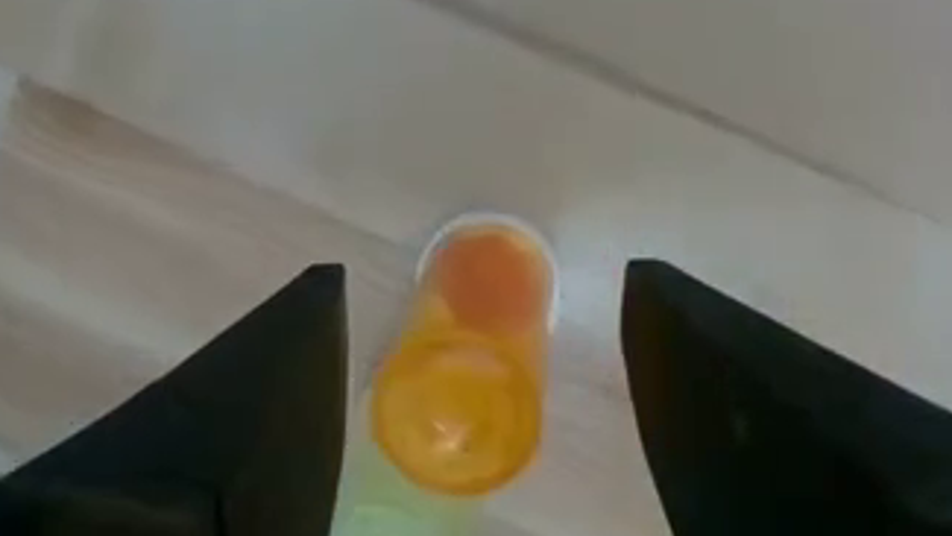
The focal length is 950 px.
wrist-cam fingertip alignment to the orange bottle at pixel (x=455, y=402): Left 4 mm; down 16 mm
